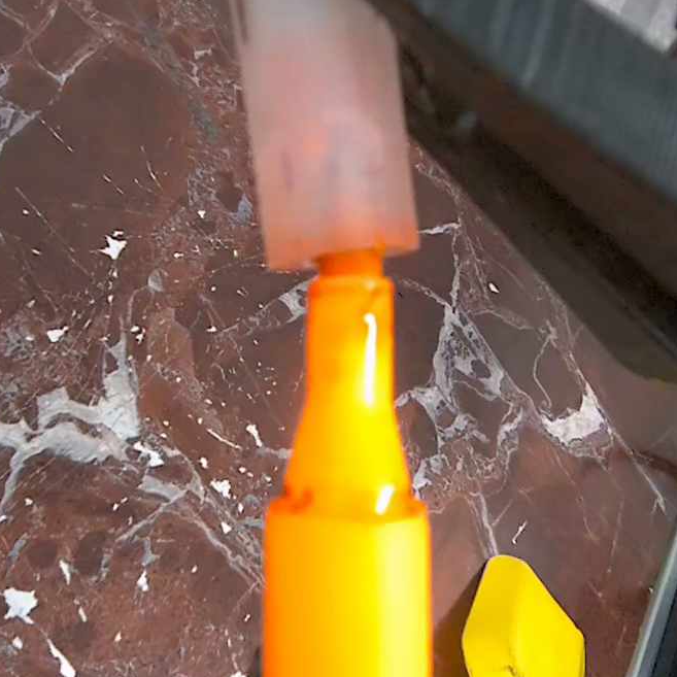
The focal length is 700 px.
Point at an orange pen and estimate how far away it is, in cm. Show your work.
Pixel: (345, 664)
Edges: (264, 593), (431, 593)
Size in pixels = 431 - 264 = 167 px
Physical size: about 1.5 cm
Depth = focal length * physical size / size in pixels = 700 * 1.5 / 167 = 6.3 cm
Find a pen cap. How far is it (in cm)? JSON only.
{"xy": [323, 128], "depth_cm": 6.4}
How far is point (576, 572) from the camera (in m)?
0.37
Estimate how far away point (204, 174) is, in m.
0.36
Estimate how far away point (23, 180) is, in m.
0.30
